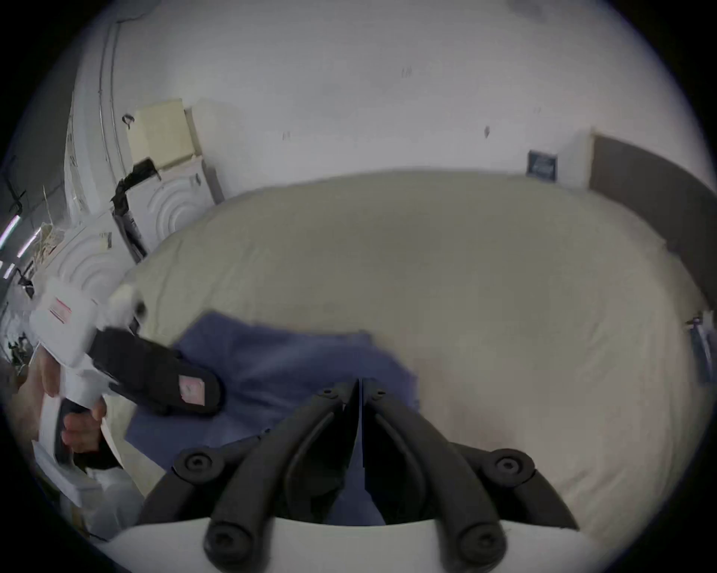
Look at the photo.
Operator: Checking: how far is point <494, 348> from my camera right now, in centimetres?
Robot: 15.1 cm
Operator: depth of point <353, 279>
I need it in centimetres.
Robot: 24.8 cm
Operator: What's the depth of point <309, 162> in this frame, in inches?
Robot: 37.7 in
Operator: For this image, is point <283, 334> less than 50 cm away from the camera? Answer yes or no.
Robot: yes
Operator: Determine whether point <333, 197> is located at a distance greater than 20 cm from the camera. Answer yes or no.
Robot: yes
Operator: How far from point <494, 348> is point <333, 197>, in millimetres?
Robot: 539 mm
